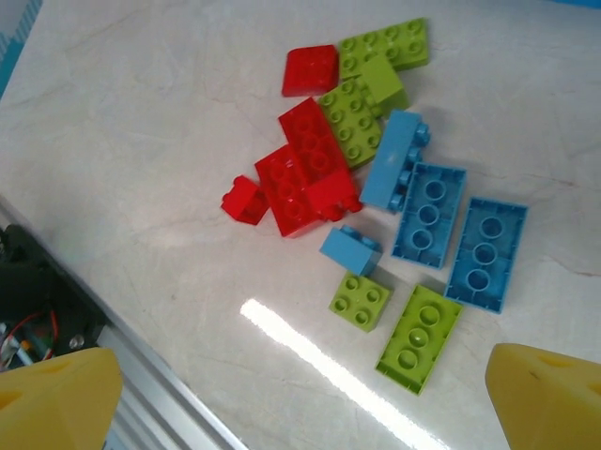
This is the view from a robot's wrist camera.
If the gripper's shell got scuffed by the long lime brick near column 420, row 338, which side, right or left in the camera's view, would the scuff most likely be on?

right

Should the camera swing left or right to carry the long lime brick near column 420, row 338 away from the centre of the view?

left

